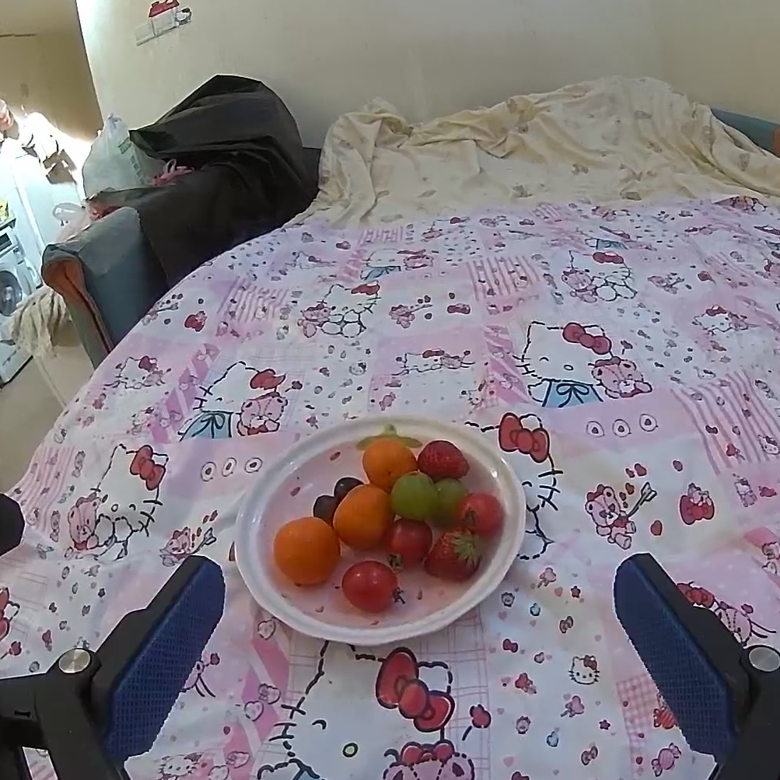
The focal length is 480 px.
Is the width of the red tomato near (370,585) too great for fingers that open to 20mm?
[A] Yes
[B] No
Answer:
[A] Yes
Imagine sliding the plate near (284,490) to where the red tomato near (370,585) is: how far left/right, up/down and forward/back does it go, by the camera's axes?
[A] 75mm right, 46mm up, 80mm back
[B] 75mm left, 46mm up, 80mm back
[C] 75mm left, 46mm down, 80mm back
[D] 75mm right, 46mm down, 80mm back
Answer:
[D] 75mm right, 46mm down, 80mm back
